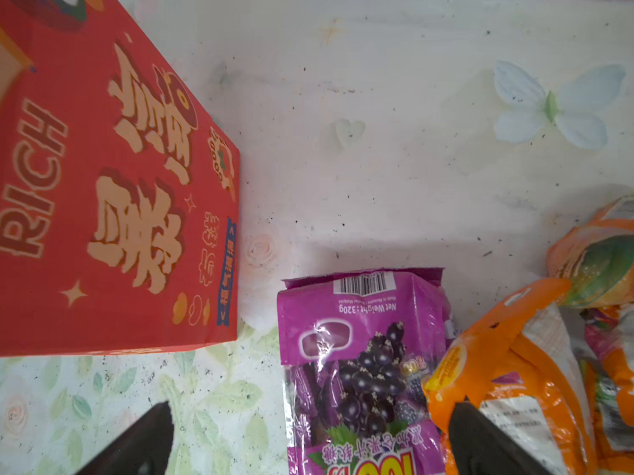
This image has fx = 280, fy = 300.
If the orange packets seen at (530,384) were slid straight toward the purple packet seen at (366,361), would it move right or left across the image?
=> left
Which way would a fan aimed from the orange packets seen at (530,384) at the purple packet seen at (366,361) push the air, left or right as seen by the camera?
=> left
